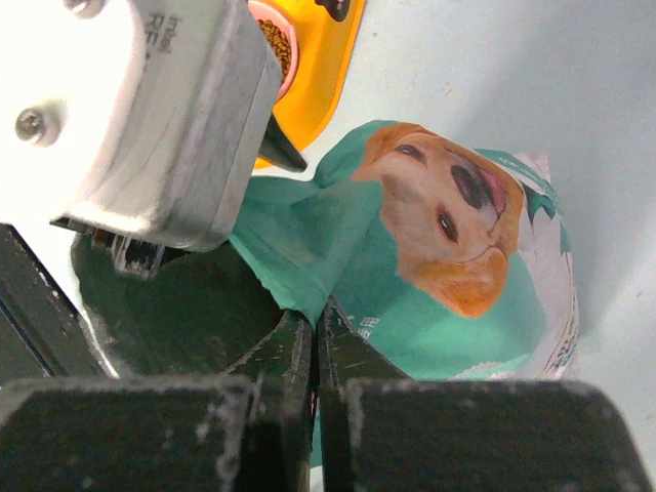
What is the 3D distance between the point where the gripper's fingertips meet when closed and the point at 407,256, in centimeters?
3.7

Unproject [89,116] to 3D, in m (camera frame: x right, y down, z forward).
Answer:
(-0.034, -0.019, 0.062)

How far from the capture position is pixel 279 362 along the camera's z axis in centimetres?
8.7

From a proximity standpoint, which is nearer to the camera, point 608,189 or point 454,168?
point 454,168

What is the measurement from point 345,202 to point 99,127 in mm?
96

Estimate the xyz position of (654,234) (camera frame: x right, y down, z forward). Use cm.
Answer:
(32.7, -1.2, 44.6)

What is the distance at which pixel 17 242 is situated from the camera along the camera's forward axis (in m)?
0.502

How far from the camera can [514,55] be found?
0.475m

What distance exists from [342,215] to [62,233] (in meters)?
0.473

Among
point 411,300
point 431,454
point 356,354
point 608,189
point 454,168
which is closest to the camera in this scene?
point 431,454

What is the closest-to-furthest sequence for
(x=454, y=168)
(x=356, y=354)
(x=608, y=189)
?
(x=356, y=354) → (x=454, y=168) → (x=608, y=189)

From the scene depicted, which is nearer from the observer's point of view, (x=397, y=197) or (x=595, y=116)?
(x=397, y=197)

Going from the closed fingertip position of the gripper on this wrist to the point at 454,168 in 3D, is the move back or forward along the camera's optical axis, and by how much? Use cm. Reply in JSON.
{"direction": "forward", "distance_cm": 4.6}

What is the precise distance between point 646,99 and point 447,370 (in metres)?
0.452

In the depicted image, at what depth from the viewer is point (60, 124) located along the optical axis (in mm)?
63

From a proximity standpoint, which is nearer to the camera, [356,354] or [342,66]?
[356,354]

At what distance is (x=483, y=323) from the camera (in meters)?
0.173

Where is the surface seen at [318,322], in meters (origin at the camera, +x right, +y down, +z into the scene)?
(-0.003, 0.020, 0.114)

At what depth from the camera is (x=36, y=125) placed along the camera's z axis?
0.206 ft

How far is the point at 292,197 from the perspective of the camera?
0.155m

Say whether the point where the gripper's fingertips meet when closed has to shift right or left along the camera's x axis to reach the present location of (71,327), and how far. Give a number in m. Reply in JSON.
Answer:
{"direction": "left", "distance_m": 0.284}

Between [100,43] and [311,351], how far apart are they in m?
0.069

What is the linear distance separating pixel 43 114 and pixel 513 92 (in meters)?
0.494

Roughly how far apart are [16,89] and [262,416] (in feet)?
0.195

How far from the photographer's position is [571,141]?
461 millimetres

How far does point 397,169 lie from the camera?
16.9cm

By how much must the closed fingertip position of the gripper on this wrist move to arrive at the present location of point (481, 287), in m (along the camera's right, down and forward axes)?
(0.066, -0.001, 0.029)
